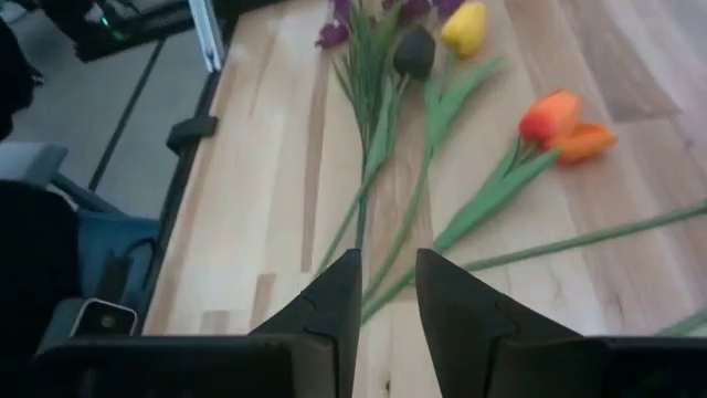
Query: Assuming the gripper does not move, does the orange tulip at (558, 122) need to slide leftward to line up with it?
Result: Yes.
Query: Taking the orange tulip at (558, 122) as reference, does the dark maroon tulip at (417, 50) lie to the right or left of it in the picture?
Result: Left.
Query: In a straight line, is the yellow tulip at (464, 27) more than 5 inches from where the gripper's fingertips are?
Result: Yes.
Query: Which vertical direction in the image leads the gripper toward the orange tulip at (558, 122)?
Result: Up.
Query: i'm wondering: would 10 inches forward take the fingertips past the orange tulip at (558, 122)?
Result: Yes.
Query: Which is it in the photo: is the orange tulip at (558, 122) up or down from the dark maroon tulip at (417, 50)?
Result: Down.
